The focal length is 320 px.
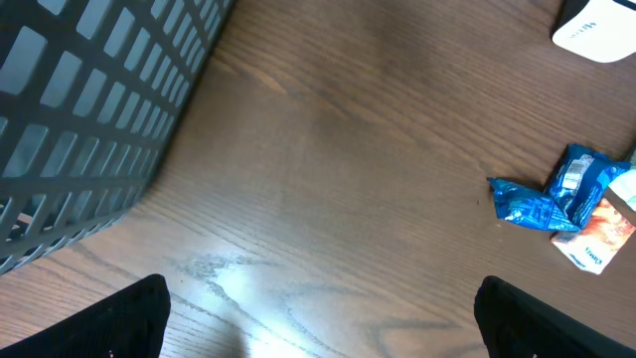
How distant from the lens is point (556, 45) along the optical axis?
1.309 ft

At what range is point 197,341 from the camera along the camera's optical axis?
353mm

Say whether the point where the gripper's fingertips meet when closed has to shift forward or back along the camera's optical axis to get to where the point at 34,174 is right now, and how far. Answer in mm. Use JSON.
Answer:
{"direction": "forward", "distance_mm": 67}

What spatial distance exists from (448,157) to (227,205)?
26.3 centimetres

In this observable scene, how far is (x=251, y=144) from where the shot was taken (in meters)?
0.361

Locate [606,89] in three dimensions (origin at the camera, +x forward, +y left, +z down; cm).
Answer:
(40.4, -36.3, -11.5)

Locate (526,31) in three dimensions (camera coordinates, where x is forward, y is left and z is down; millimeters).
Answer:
(395, -256, -184)

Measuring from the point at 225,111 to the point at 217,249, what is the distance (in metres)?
0.152

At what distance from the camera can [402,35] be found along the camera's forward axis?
0.380m

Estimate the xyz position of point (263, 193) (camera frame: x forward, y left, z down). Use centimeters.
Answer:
(36.2, 6.3, 1.5)

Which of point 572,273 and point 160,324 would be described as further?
point 572,273

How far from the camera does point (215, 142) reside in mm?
358

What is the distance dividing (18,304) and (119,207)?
0.176 m

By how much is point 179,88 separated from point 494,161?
360 mm

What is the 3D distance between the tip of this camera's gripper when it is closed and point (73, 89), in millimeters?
164

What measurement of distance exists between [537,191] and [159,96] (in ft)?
1.318

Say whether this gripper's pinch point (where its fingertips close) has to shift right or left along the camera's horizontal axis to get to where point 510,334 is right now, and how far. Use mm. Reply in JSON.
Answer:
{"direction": "right", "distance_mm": 48}

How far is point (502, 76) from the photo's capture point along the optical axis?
39.1cm

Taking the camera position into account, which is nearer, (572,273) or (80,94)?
(80,94)

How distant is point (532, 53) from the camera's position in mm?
396

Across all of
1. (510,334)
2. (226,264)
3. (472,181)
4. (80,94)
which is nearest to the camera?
(510,334)

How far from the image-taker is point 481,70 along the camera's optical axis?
38.9cm

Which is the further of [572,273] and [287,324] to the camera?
[572,273]

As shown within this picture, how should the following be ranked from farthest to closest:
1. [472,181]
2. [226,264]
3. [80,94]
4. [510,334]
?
[472,181] > [226,264] > [80,94] > [510,334]

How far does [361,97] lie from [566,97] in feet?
0.861

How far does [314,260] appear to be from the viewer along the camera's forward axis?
36.6cm

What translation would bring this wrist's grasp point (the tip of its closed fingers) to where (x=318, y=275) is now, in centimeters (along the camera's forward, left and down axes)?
(27.1, 0.1, 7.5)
